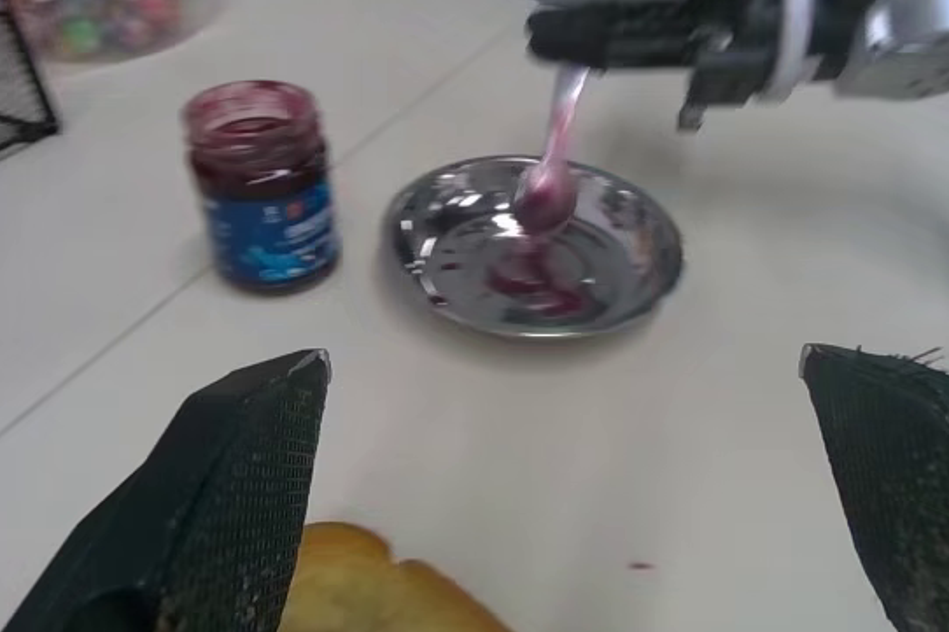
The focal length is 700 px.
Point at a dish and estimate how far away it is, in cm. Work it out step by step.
Pixel: (643, 259)
Opposite edges: (389, 247), (681, 247)
Span in the image = 681 - 389 = 292 px
Actual span ≈ 13.5 cm
Distance from the camera = focal length × actual span / span in the image = 700 × 13.5 / 292 = 32.4 cm
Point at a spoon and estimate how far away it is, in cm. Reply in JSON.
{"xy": [554, 163], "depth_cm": 35.3}
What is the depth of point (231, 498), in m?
0.069
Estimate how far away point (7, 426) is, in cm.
25.9
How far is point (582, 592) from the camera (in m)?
0.222
